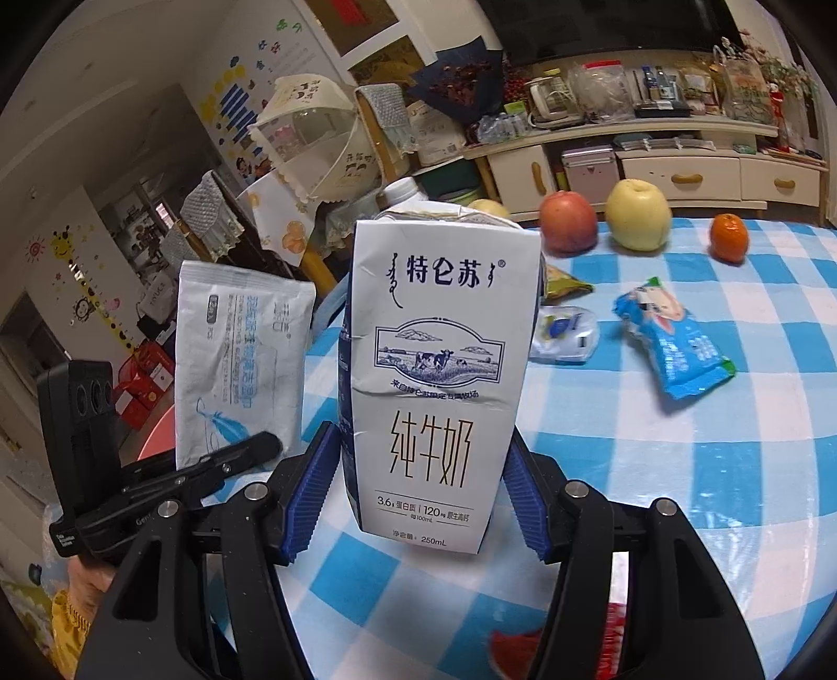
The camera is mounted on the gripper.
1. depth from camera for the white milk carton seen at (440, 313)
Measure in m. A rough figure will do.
approx. 0.09 m
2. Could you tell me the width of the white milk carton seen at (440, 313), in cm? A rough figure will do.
approx. 6 cm
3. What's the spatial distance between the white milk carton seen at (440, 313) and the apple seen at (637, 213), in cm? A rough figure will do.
approx. 29 cm
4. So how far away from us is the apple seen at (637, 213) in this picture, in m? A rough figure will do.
approx. 0.25 m
